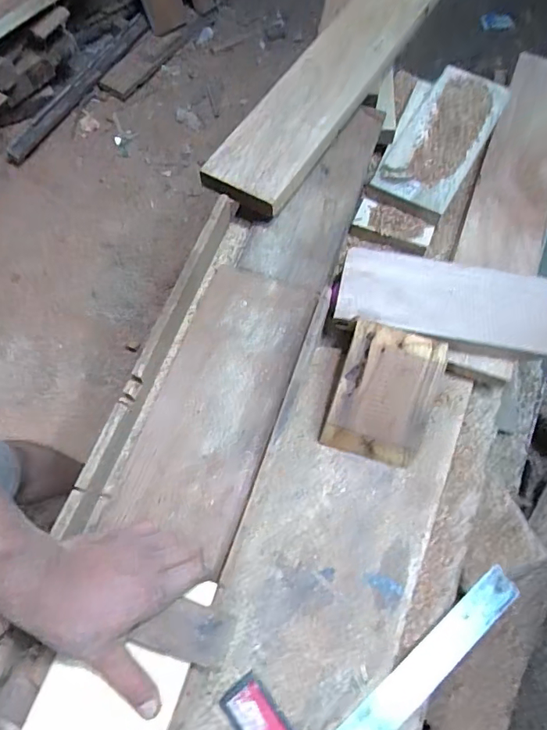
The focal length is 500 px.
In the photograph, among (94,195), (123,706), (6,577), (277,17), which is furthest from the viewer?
(277,17)

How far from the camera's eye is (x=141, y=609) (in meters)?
0.381

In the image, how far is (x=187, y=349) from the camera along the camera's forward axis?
0.560 meters

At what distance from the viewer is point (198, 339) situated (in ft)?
1.856

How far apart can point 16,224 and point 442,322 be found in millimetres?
1396

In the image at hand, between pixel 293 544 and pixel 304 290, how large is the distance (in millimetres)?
288

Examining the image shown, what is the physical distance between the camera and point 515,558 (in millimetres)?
658

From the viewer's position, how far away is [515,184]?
2.344ft

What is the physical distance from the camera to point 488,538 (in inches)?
26.90

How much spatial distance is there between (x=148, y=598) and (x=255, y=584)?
0.157 m

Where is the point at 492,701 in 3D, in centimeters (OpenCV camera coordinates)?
(37.8, 58.0, 86.0)

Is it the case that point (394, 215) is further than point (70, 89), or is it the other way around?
point (70, 89)

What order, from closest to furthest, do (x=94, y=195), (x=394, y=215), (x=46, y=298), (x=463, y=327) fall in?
1. (x=463, y=327)
2. (x=394, y=215)
3. (x=46, y=298)
4. (x=94, y=195)

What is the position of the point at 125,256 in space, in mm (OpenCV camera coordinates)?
(-420, -307, 1412)

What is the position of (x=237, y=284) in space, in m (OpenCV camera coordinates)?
(-0.044, -0.097, 0.597)

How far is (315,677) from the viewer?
484 millimetres

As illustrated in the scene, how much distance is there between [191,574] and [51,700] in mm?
144

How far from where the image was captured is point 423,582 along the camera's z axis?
0.535m

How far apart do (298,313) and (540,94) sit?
59.5 cm

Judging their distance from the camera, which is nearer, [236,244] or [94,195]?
[236,244]

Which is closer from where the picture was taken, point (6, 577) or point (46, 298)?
point (6, 577)

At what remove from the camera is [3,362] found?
1275 millimetres

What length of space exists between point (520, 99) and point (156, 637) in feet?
2.936
